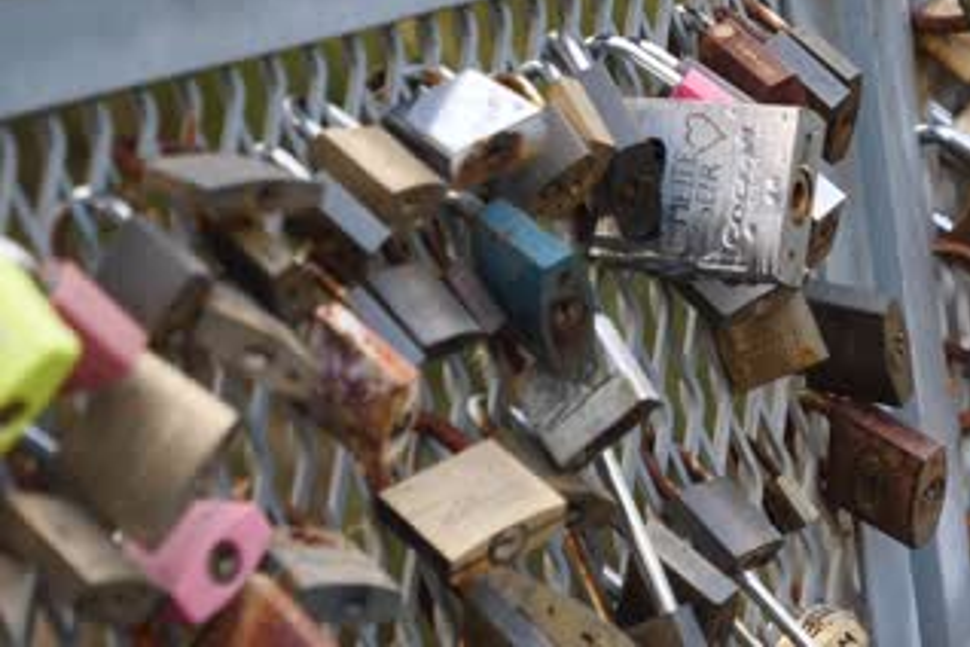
As for the lock shackle at (635, 56) and pixel (1, 480), the farther away is the lock shackle at (635, 56).
Comparing the pink padlock at (205, 556) with pixel (718, 22), the object at greater depth is pixel (718, 22).
The distance between the lens and the padlock at (730, 193) is 126.4cm.
